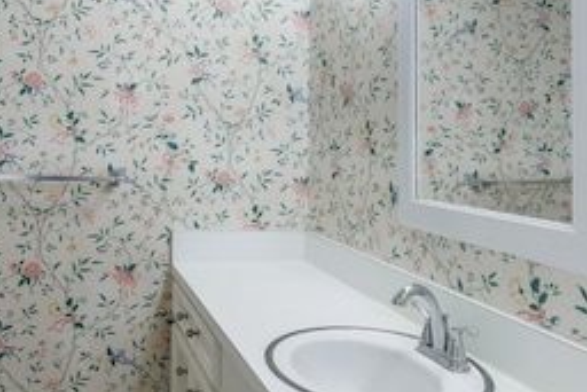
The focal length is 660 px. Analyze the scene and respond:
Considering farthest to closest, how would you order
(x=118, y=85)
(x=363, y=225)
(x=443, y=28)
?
(x=118, y=85)
(x=363, y=225)
(x=443, y=28)

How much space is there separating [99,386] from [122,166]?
0.80 m

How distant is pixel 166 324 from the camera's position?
2.50 m

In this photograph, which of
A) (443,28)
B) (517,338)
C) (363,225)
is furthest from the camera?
(363,225)

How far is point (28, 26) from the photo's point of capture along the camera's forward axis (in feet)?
7.61

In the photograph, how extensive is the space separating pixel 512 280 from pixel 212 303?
33.1 inches

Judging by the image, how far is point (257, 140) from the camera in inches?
99.1

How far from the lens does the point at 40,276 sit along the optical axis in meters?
2.39

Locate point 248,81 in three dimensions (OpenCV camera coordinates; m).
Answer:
(-0.16, -0.43, 2.50)

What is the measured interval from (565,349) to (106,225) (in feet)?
5.70

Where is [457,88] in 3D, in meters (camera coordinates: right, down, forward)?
(0.39, -0.25, 1.51)

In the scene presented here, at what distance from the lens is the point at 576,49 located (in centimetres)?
108

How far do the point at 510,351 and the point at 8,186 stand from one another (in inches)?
70.4

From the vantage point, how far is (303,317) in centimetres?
169

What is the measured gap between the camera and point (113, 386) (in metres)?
2.47

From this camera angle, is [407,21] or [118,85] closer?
[407,21]

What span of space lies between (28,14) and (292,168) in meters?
1.05

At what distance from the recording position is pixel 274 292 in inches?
77.9

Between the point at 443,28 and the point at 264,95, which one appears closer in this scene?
the point at 443,28

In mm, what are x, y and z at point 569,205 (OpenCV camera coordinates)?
(487, 16, 1120)

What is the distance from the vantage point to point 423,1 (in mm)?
1640

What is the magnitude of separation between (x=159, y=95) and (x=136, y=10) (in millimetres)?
306

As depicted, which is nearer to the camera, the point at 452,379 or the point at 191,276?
the point at 452,379
